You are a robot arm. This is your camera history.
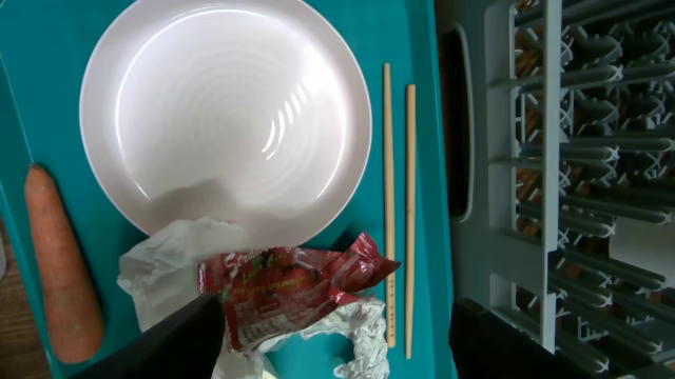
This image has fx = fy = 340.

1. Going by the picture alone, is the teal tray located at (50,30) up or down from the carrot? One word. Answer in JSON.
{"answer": "up"}
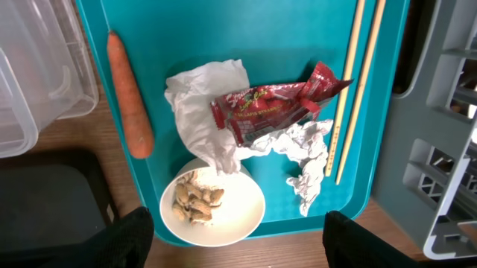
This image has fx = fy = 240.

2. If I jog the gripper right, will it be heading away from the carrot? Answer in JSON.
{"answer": true}
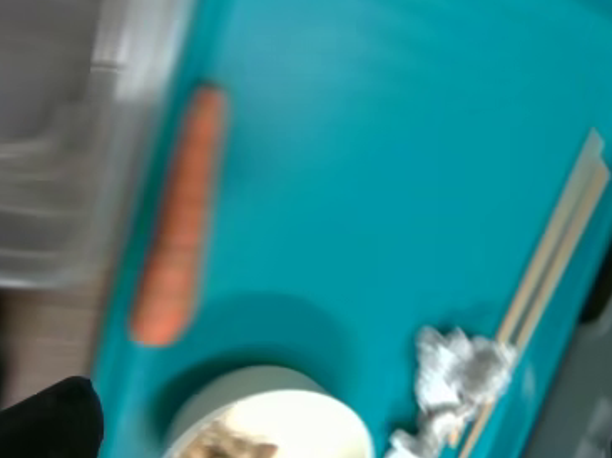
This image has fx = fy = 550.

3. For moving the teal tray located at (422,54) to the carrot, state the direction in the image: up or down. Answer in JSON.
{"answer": "down"}
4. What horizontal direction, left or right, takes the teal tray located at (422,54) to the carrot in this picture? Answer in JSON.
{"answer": "left"}
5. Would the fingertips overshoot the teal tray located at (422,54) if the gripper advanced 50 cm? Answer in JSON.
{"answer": true}
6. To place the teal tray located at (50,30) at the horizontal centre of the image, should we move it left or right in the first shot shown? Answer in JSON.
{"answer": "right"}
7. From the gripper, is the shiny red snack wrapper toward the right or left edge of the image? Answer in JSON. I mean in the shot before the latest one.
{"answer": "right"}
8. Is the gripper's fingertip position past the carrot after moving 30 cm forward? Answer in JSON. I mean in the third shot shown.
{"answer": true}
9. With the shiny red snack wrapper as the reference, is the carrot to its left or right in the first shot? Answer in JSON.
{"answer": "left"}
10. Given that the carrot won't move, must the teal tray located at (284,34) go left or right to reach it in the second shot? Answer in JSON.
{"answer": "left"}
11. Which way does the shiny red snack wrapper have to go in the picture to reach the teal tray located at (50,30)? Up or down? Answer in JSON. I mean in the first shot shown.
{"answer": "up"}
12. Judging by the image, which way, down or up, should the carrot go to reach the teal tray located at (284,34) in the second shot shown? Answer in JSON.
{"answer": "up"}
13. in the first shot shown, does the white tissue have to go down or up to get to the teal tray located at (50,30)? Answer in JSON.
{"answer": "up"}
